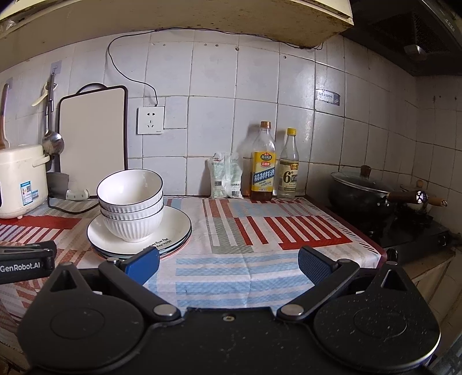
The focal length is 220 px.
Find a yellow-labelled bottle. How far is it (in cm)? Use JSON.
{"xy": [289, 155], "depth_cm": 70.5}
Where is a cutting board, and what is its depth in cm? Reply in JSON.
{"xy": [92, 119], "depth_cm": 55.9}
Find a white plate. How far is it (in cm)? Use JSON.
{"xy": [173, 228], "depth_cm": 43.5}
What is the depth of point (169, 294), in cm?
33.5
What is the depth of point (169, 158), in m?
0.69
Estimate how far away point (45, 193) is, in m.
0.53
